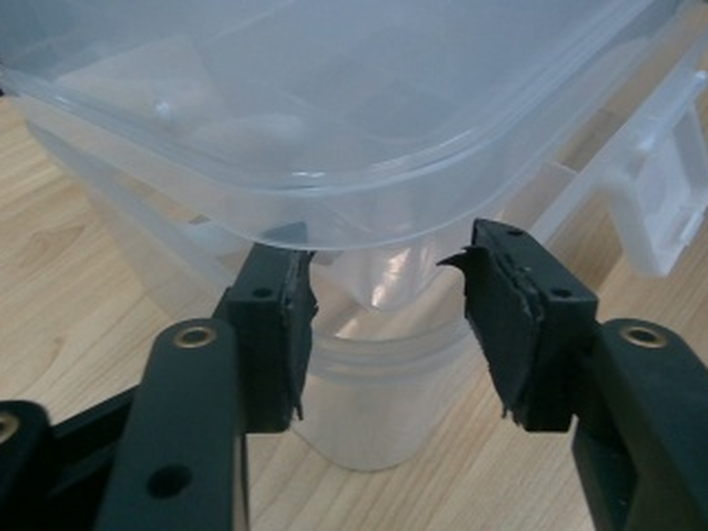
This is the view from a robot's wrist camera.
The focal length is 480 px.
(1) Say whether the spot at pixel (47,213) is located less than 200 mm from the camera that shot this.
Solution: No.
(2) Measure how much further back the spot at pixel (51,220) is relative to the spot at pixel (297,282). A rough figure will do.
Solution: The spot at pixel (51,220) sits 192 mm further back.
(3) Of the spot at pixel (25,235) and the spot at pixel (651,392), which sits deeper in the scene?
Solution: The spot at pixel (25,235), it's more distant.
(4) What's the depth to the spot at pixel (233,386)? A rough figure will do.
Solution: 65 mm, roughly.
